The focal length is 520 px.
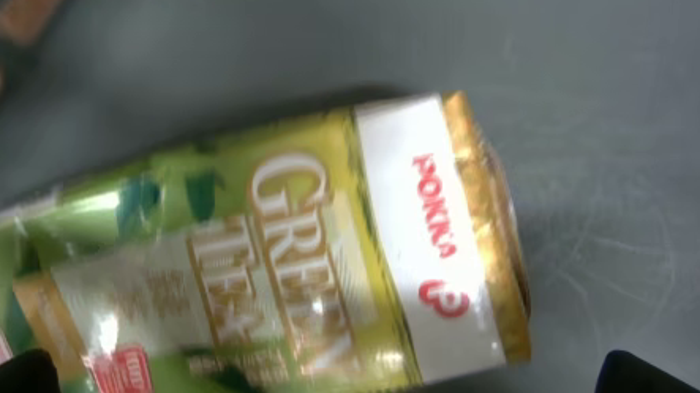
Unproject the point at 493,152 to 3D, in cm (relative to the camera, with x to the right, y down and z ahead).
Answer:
(3.8, -1.2, 13.8)

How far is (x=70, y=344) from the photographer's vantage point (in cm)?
11.9

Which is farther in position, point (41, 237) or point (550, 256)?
point (550, 256)

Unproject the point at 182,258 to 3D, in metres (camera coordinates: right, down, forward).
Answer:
(-0.037, 0.014, 0.111)

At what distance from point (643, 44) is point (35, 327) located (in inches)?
6.52

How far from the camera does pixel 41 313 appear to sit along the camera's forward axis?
11.8 centimetres

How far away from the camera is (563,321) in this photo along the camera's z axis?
13.9 centimetres

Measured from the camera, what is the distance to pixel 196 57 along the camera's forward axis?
14.2 cm

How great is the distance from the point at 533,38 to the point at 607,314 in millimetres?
75

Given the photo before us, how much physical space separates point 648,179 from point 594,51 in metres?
0.035

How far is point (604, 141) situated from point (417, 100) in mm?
62

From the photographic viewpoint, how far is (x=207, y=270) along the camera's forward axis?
0.110 m

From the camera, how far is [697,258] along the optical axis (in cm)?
13.5

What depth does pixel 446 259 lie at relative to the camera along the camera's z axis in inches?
4.00

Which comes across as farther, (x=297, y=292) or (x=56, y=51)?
(x=56, y=51)

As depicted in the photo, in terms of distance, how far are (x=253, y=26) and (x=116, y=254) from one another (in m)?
0.071

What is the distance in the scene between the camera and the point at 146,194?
11.3cm

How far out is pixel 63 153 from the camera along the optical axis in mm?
148

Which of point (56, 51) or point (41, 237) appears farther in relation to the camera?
point (56, 51)

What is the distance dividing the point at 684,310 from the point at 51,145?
7.10 inches

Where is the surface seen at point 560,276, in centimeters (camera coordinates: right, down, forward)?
(5.5, 2.1, 13.8)
